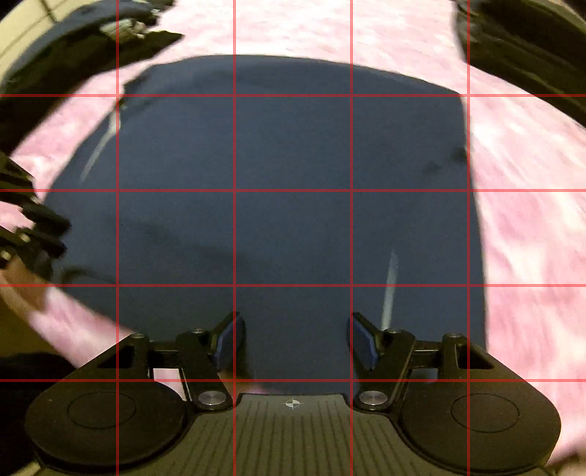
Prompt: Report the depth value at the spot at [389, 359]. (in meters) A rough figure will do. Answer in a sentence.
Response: In camera coordinates, the spot at [389, 359] has a depth of 0.08 m.

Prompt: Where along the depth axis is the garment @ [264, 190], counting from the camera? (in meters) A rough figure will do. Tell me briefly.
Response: Measured from the camera, the garment @ [264, 190] is 0.21 m away.

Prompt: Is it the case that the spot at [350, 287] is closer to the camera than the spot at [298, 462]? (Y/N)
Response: N

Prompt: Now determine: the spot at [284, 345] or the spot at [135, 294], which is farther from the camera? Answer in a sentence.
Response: Of the spot at [284, 345] and the spot at [135, 294], the more distant from the viewpoint is the spot at [135, 294].

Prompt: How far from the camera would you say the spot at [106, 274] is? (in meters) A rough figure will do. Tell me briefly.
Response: The scene depth at the spot at [106, 274] is 0.20 m.

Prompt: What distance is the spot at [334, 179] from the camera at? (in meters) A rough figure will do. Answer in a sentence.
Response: The range from the camera to the spot at [334, 179] is 0.21 m.

